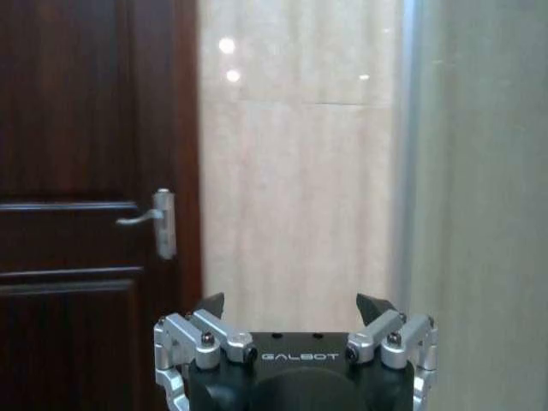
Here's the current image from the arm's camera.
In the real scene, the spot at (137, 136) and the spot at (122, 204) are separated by 145 mm, point to point.
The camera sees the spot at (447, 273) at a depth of 754 mm.
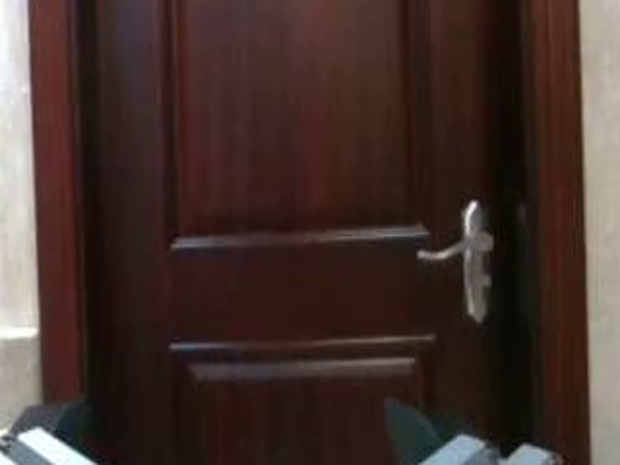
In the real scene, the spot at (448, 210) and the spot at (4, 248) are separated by 728 mm, point to point.
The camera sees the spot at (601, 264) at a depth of 1019 mm.
